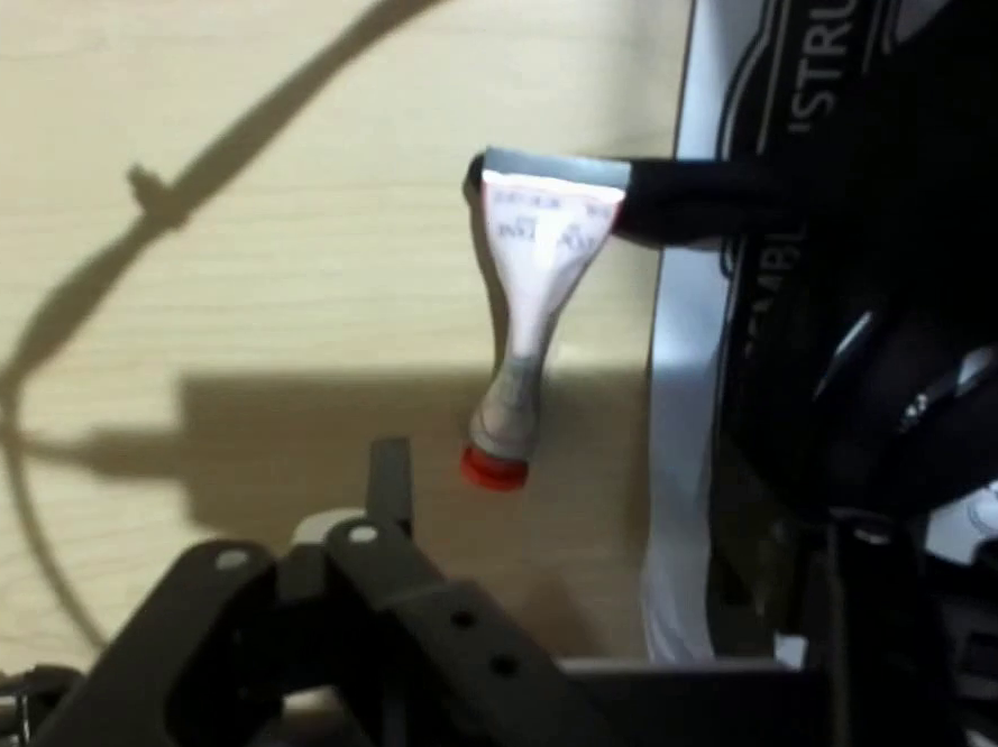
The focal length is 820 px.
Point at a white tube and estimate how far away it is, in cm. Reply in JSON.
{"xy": [551, 194], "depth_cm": 16.5}
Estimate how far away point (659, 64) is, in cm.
17.4
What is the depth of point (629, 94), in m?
0.18
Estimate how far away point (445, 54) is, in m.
0.18
